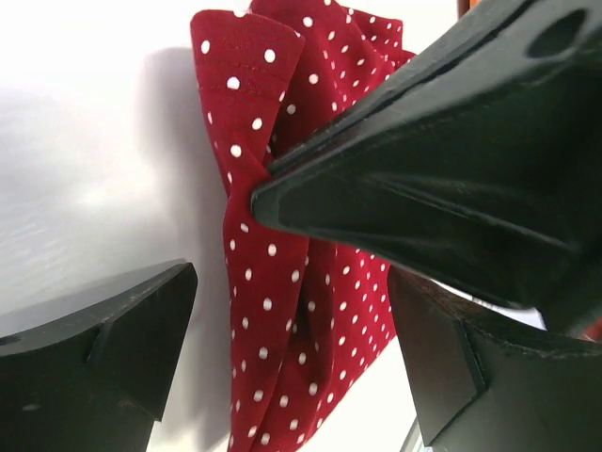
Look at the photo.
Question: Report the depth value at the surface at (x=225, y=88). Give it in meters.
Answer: 0.102 m.

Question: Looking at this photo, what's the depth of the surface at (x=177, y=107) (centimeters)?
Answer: 14.1 cm.

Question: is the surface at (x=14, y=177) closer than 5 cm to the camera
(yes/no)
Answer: No.

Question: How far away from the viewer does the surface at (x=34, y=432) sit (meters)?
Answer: 0.066 m.

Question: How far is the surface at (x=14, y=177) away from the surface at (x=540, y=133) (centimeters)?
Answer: 13.0 cm.

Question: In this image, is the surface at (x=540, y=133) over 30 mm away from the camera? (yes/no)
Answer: Yes.

